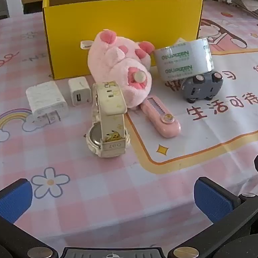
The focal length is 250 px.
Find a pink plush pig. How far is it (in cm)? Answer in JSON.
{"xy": [121, 63], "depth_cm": 29.6}
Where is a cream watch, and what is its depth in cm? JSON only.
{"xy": [108, 119], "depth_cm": 21.9}
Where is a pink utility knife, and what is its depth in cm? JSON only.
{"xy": [161, 116], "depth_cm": 29.1}
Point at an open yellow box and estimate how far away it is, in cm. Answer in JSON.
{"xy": [122, 26], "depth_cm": 33.9}
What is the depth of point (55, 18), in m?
0.307
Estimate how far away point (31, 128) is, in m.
0.302
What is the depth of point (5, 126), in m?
0.305
